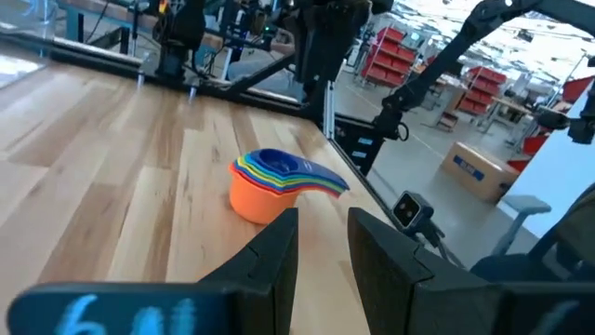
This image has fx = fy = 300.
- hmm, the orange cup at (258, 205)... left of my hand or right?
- left
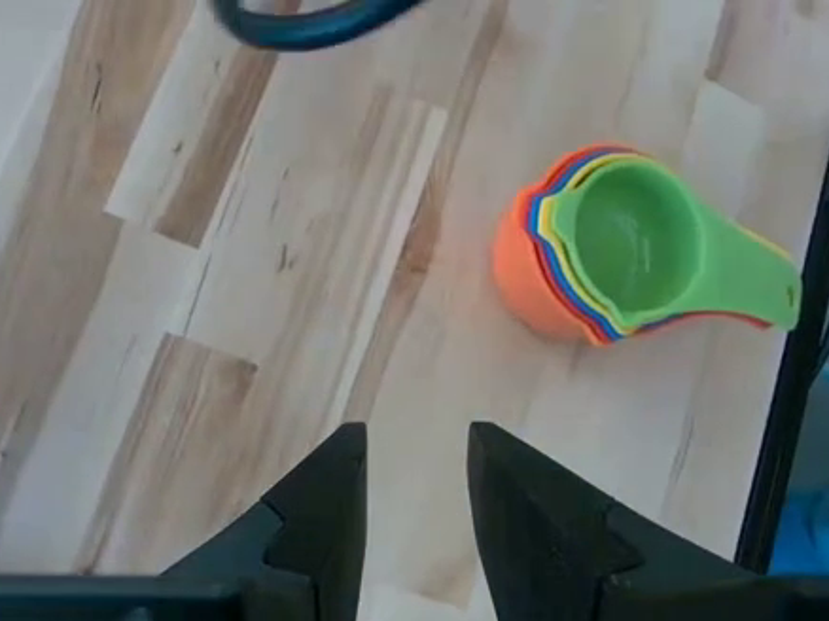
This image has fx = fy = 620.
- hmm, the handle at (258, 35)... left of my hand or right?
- left
